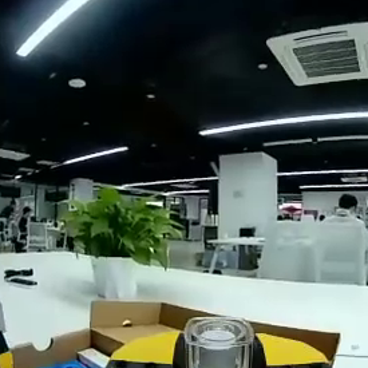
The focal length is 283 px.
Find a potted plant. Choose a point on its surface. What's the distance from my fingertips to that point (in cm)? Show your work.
Where the fingertips would meet: at (232, 323), depth ≈ 12.8 cm
Potted plant: at (117, 232), depth ≈ 77.4 cm
Forward = object depth − fingertip depth = 77.4 − 12.8 = 64.6 cm
Right of the fingertips ≈ -27.1 cm
Down from the fingertips ≈ 1.3 cm
Total distance = √(forward² + right² + down²) = √(64.6² + (-27.1)² + 1.3²) = 70.1 cm
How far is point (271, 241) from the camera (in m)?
1.289
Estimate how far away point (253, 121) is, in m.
3.927
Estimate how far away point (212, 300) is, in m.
0.834
